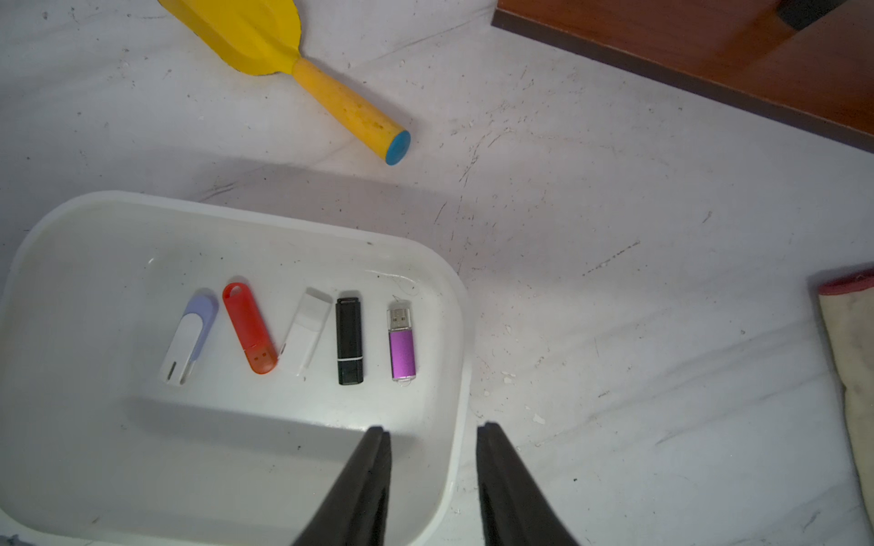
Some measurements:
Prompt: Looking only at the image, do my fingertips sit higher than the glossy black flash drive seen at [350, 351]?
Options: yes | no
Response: no

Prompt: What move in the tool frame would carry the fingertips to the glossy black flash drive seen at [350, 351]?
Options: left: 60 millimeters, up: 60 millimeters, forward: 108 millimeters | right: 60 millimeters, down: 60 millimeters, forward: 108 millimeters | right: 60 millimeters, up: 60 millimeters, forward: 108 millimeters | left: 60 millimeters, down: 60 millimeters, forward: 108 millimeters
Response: left: 60 millimeters, down: 60 millimeters, forward: 108 millimeters

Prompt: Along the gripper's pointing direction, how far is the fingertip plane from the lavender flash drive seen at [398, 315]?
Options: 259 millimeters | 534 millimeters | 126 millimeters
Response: 126 millimeters

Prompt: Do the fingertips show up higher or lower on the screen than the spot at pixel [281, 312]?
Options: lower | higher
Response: lower

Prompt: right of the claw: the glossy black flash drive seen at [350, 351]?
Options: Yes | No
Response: No

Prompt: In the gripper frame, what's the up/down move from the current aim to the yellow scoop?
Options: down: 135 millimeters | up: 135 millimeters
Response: up: 135 millimeters

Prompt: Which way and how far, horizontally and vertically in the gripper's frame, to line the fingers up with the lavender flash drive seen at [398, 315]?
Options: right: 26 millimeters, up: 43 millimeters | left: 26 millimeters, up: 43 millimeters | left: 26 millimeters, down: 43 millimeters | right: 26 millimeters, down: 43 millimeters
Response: left: 26 millimeters, down: 43 millimeters

